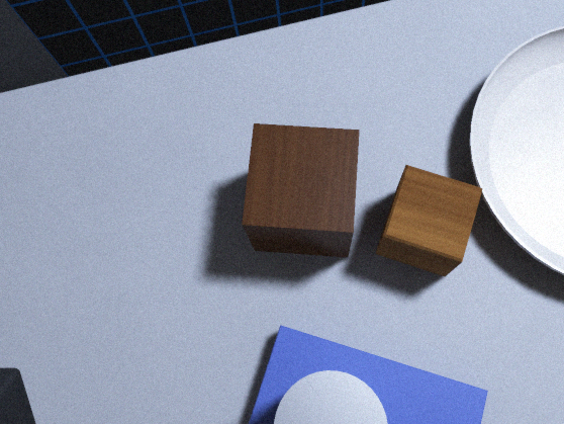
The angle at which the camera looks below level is 72°.
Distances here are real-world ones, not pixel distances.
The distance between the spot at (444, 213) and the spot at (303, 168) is 7.3 cm.
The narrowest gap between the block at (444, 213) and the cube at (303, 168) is 1.5 cm.
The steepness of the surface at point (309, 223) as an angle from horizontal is 0°.
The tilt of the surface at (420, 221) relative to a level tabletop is 0°.
